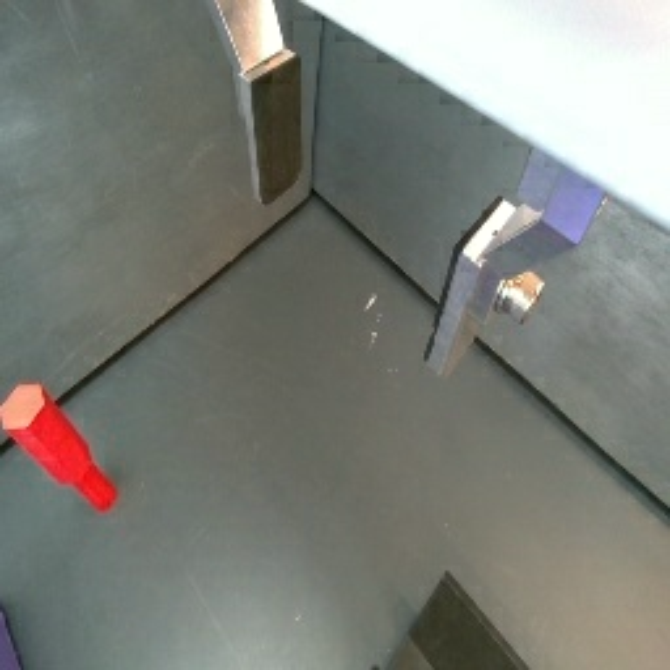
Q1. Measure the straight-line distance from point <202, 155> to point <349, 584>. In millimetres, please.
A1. 295 millimetres

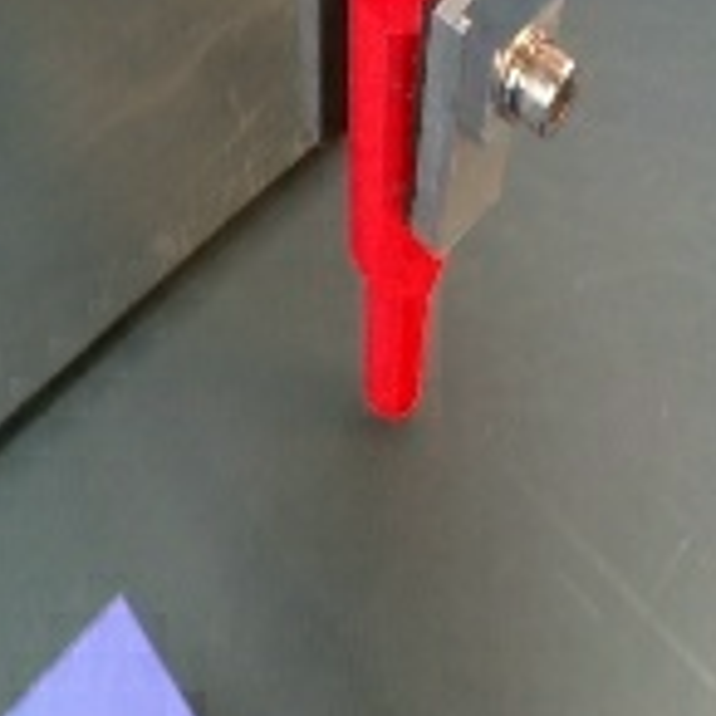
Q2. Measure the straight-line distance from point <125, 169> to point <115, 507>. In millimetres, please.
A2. 71 millimetres

